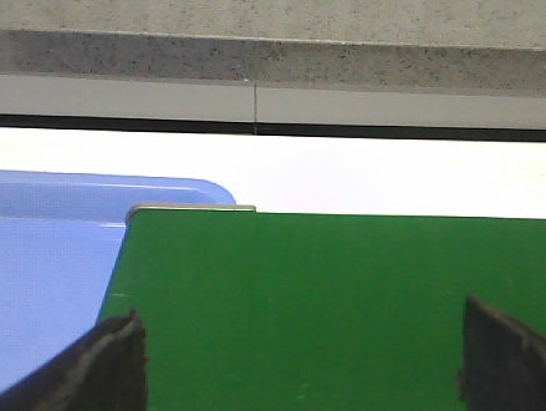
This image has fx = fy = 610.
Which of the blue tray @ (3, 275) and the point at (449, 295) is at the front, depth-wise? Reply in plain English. That would be the point at (449, 295).
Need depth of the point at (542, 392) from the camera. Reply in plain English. Its depth is about 3.4 inches.
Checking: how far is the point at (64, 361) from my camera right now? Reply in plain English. About 3.6 inches from the camera.
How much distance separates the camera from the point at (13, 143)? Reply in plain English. Its depth is about 21.7 inches.
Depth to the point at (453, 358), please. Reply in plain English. About 11.6 inches from the camera.
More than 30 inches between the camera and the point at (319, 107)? No
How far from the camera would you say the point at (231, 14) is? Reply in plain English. That's 21.1 inches.
